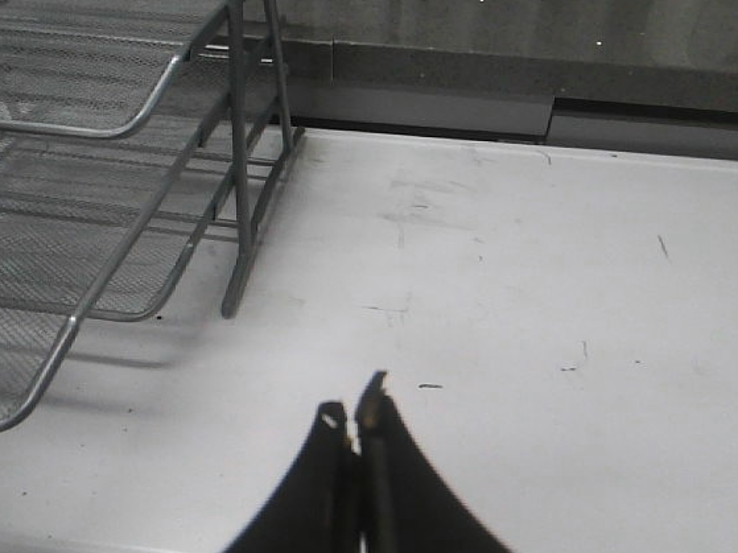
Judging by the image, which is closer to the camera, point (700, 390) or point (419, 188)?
point (700, 390)

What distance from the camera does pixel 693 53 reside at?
0.644m

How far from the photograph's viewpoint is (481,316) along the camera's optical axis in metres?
0.487

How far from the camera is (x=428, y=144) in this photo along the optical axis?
2.240 ft

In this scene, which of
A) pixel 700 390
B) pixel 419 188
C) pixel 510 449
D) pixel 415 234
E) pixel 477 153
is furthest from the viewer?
pixel 477 153

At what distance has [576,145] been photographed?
0.687m

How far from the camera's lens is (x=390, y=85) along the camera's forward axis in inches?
25.89

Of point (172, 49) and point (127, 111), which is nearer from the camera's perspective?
point (127, 111)

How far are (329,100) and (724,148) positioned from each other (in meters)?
0.404

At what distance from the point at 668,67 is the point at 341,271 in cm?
36.6

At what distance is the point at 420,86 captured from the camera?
25.70 inches

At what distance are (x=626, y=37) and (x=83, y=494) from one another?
63.3 centimetres

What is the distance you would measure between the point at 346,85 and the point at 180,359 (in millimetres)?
355

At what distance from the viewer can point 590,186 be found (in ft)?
2.067

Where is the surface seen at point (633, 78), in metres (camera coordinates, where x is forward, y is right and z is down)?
(0.624, 0.248, -0.186)

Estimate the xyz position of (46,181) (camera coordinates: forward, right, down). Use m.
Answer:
(0.573, -0.287, -0.085)

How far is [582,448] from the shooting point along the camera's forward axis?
0.401 metres
